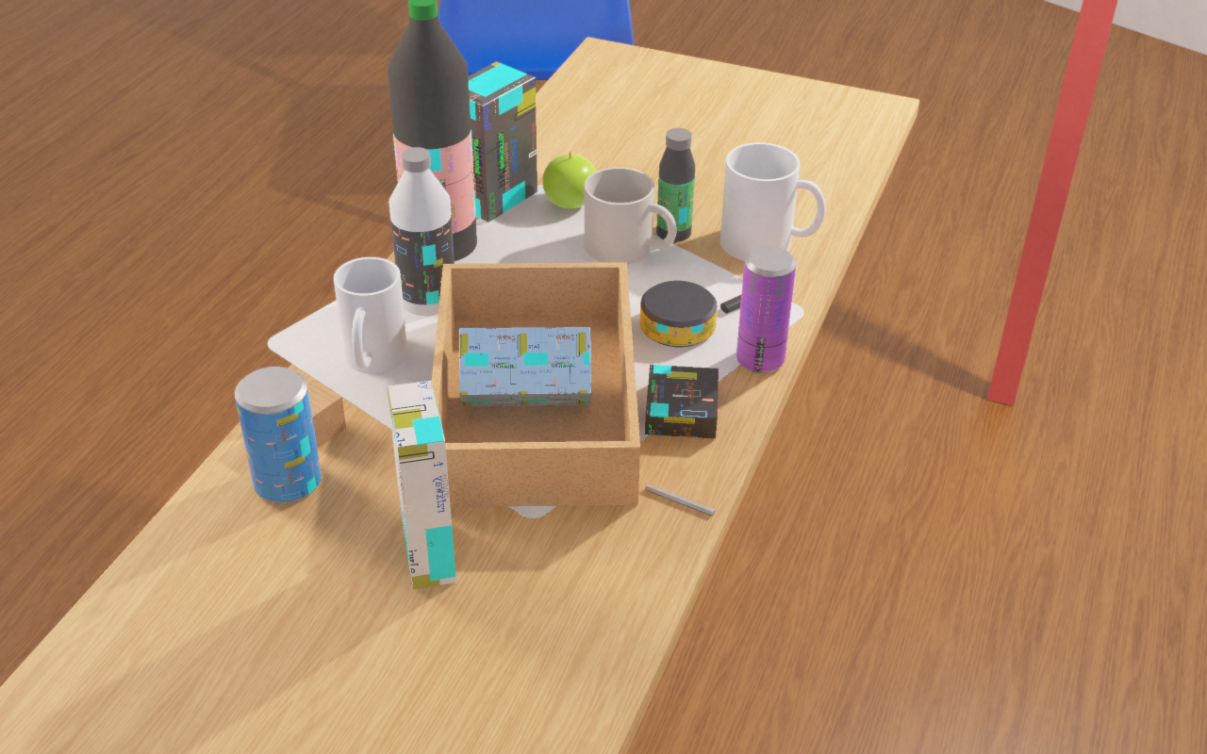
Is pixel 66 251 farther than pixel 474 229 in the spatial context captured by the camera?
Yes

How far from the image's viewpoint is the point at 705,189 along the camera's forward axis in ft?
5.935

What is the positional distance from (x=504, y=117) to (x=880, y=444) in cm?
136.9

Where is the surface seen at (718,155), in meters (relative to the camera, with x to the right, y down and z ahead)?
(0.152, -0.294, 1.876)

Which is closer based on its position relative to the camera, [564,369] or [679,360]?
[564,369]

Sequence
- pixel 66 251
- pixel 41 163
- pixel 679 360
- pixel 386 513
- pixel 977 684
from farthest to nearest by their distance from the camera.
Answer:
pixel 41 163, pixel 66 251, pixel 977 684, pixel 679 360, pixel 386 513

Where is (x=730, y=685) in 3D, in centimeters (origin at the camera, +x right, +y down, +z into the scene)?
(20.9, 50.8, 233.4)

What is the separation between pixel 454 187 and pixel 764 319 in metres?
0.398

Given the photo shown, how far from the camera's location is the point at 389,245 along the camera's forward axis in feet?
10.864

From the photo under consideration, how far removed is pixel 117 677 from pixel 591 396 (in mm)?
544

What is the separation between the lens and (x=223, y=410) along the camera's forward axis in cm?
285.2

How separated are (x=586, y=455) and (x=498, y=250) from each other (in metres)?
0.450

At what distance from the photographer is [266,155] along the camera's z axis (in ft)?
11.865

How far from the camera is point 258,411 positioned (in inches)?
50.65

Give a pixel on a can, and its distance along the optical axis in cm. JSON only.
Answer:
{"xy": [765, 308], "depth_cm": 146.4}

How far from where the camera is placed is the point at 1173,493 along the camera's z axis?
2.698 m

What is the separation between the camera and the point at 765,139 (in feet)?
6.267

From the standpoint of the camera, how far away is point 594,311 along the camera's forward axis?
1581mm
